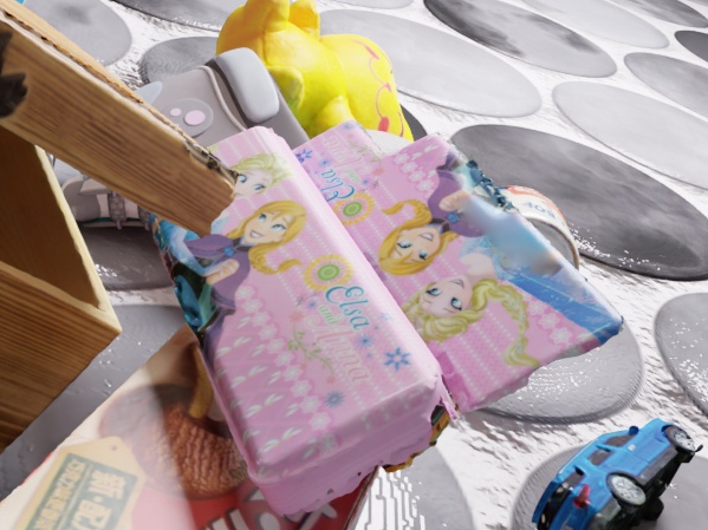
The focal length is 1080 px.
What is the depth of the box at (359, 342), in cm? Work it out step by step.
Edge pixels: (247, 472), (580, 272)
Real size ~ 17.9 cm
Apparent size = sqrt((580 - 247)**2 + (472 - 272)**2) = 388 px
Depth = focal length * real size / apparent size = 1080 * 17.9 / 388 = 49.8 cm
